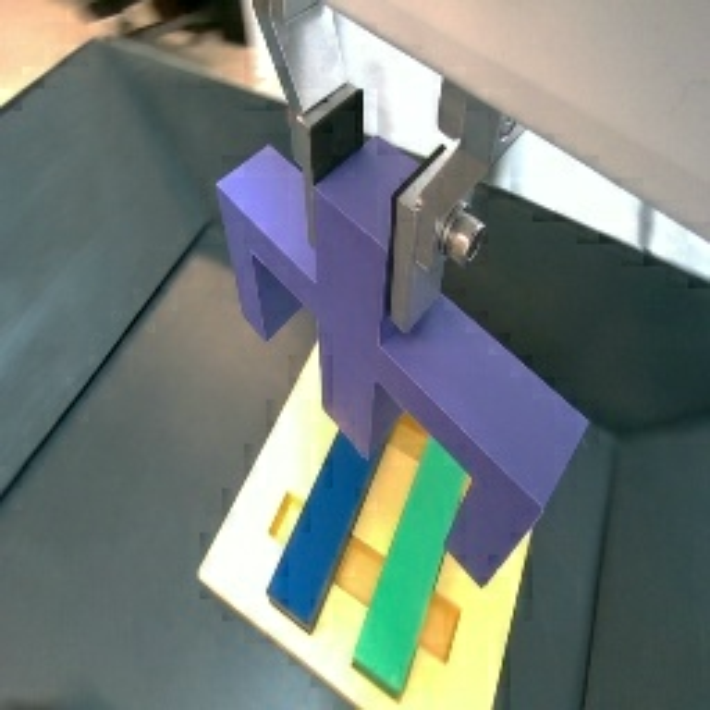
Q1. Camera-to-surface at column 140, row 259 range (inches)? Just the number.
A1. 20.6

Q2. From the camera, how far is the surface at column 48, row 558 (inches)? Just the number.
A2. 15.8

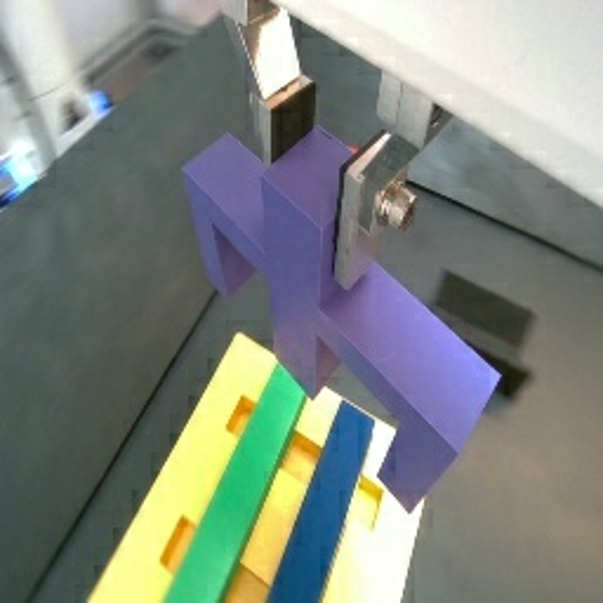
Q3. Camera-to-surface at column 281, row 144 range (inches)? Just the number.
A3. 5.8

Q4. From the camera, how far is the surface at column 545, row 330 (inches)? Just the number.
A4. 19.4

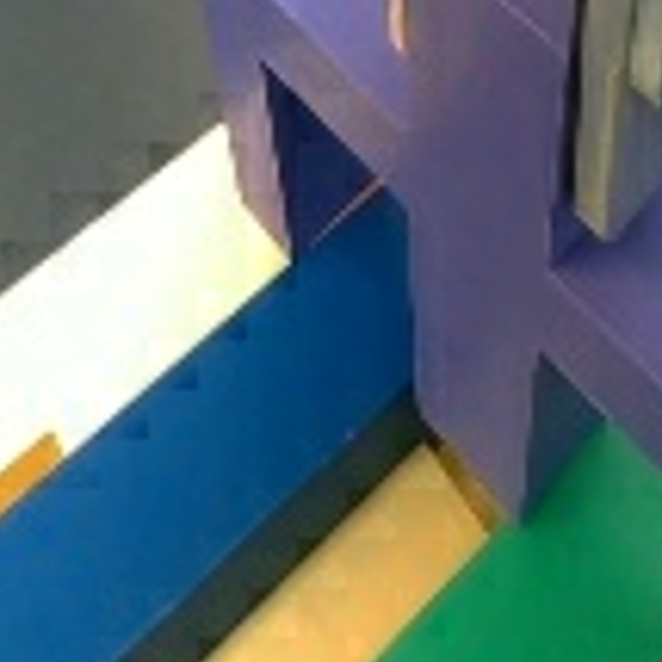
Q5. Camera-to-surface at column 157, row 559 range (inches)? Just the number.
A5. 8.2

Q6. From the camera, how far is the surface at column 603, row 34 (inches)? Just the number.
A6. 4.4

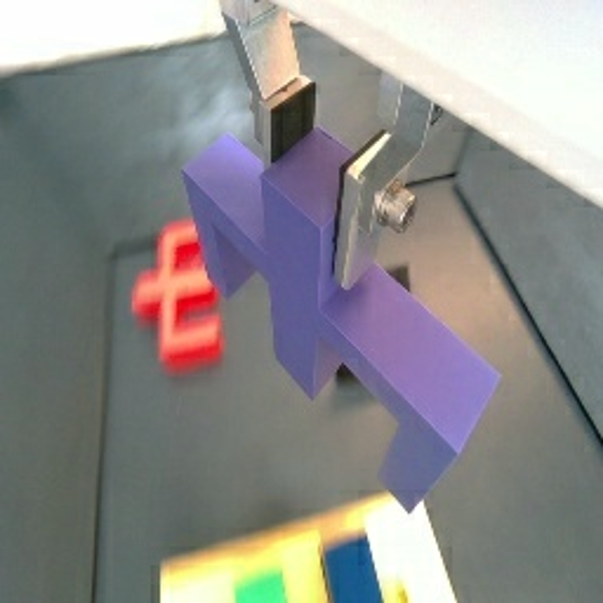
Q7. Camera-to-surface at column 568, row 573 range (inches)? Just the number.
A7. 13.7

Q8. From the camera, how far is the surface at column 392, row 403 (inches)? Just the number.
A8. 5.9

